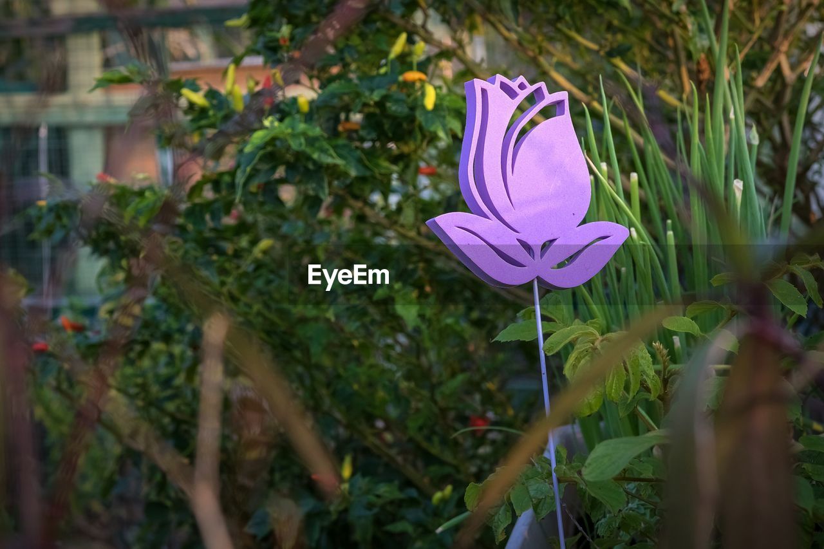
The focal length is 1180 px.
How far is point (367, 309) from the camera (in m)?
0.982
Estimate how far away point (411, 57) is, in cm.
96.5
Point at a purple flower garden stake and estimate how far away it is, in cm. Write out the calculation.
Pixel: (526, 203)
Opposite edges: (503, 78), (562, 546)
Apparent size = sqrt((562 - 503)^2 + (546 - 78)^2) = 472 px
Actual size ≈ 26.5 cm
Depth = focal length * actual size / apparent size = 1180 * 26.5 / 472 = 66.2 cm
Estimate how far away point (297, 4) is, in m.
0.946
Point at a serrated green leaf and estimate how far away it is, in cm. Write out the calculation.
Pixel: (618, 454)
Opposite edges: (582, 473), (665, 431)
Apparent size = sqrt((665 - 582)^2 + (473 - 431)^2) = 93 px
Actual size ≈ 3.9 cm
Depth = focal length * actual size / apparent size = 1180 * 3.9 / 93 = 49.5 cm
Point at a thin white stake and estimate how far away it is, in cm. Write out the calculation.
Pixel: (547, 410)
Opposite edges: (535, 279), (562, 548)
Apparent size = sqrt((562 - 535)^2 + (548 - 279)^2) = 270 px
Actual size ≈ 14.6 cm
Depth = focal length * actual size / apparent size = 1180 * 14.6 / 270 = 63.8 cm
